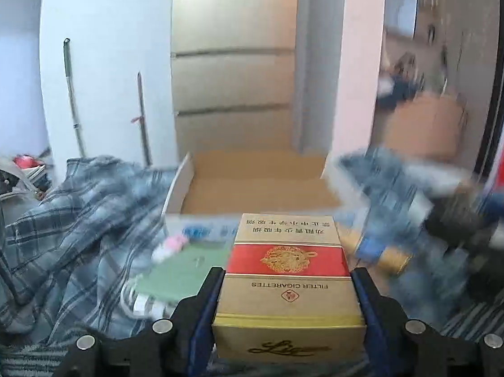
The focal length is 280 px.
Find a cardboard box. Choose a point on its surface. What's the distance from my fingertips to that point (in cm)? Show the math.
Where the fingertips would meet: pixel (288, 273), depth ≈ 13.1 cm
Cardboard box: pixel (287, 305), depth ≈ 9.5 cm
Ahead = object depth - fingertip depth = 9.5 - 13.1 = -3.6 cm
Right of the fingertips ≈ 0.0 cm
Down from the fingertips ≈ 0.3 cm
Total distance = √(ahead² + right² + down²) = √((-3.6)² + 0.0² + 0.3²) = 3.6 cm
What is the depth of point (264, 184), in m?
0.453
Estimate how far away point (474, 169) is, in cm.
177.4
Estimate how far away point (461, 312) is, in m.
0.189
